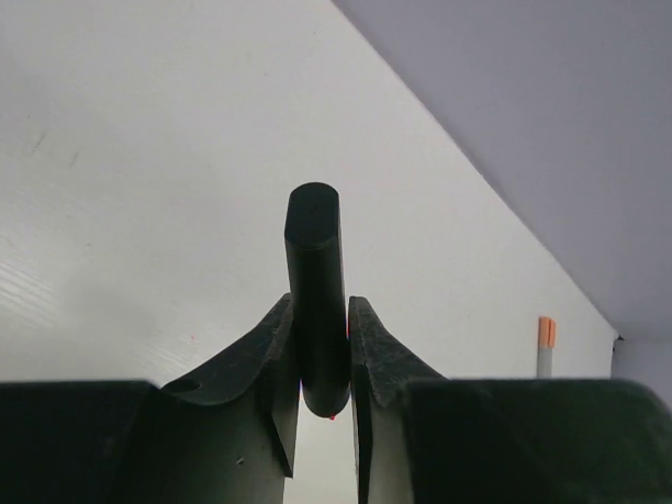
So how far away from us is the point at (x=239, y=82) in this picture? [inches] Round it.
Close to 15 in.
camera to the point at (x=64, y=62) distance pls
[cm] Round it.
Estimated at 29 cm.
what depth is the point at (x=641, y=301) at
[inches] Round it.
Roughly 28 in.
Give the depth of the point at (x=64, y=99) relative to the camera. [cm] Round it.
About 29 cm from the camera.
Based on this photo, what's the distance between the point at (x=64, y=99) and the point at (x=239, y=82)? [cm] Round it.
approx 14 cm
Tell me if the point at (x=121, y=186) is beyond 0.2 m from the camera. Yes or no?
Yes
